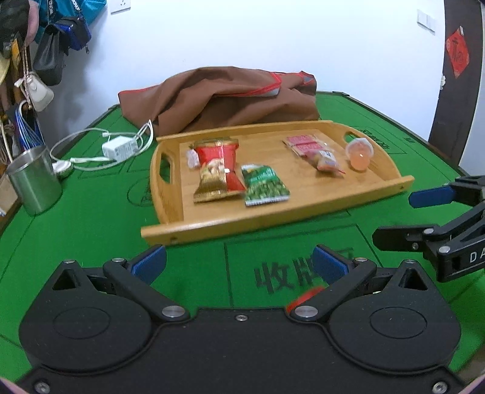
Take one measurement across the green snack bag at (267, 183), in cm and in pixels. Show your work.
Actual span ≈ 4.3 cm
Opposite edges: (245, 186), (282, 182)
Apparent span = sqrt((282 - 245)^2 + (186 - 182)^2) = 37 px
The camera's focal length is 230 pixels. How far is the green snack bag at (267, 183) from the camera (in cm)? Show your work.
Distance from the camera = focal length * actual span / apparent span = 230 * 4.3 / 37 = 26.7 cm
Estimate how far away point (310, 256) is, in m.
0.213
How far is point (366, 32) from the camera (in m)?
0.705
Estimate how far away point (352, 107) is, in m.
0.691
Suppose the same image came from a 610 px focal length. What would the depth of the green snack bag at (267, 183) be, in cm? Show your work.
Distance from the camera = focal length * actual span / apparent span = 610 * 4.3 / 37 = 70.9 cm
